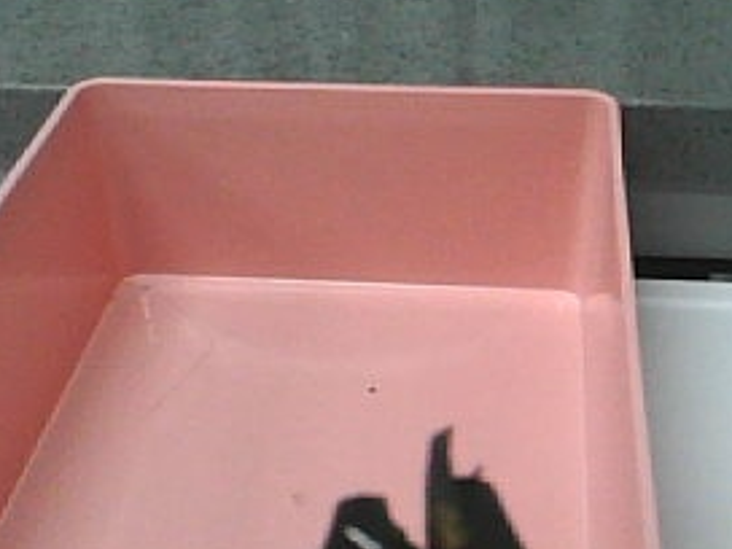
How far away does the spot at pixel (x=55, y=370) sit from the point where this was shot?
Options: 22 inches | 33 inches
22 inches
If I'm looking through this camera, how far away is the spot at pixel (x=561, y=154)?
Options: 22 inches | 11 inches | 6 inches
22 inches
What depth does the camera see the spot at pixel (x=418, y=378) at?
Options: 22 inches | 32 inches | 47 inches
22 inches
how much further back is the spot at pixel (x=168, y=117) compared to the spot at pixel (x=666, y=501)
Options: 12 inches | 6 inches | 3 inches | 2 inches
3 inches
how far away is the spot at pixel (x=405, y=531) from the camera in this shot
Options: 3 inches | 2 inches | 4 inches
4 inches
Any idea how far the spot at pixel (x=561, y=154) is from the spot at pixel (x=168, y=117)?
Options: 7 inches | 15 inches
7 inches
how far away is the spot at pixel (x=55, y=370) from the spot at pixel (x=666, y=501)
Options: 5 inches | 10 inches
10 inches
